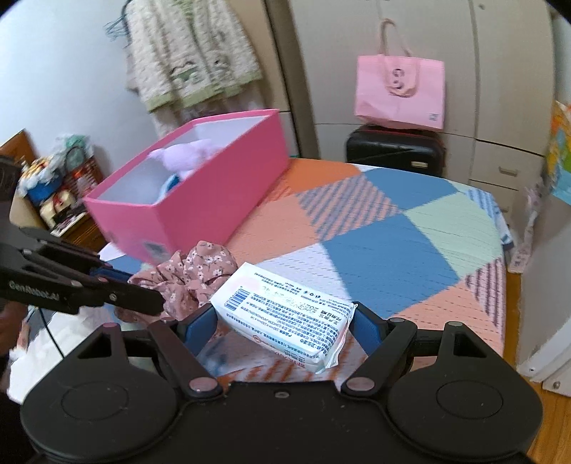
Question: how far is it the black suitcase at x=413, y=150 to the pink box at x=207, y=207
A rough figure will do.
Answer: ~74 cm

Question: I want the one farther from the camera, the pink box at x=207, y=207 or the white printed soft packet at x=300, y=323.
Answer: the pink box

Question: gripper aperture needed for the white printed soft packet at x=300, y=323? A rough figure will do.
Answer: ~4 cm

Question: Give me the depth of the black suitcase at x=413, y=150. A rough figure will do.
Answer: ~75 cm

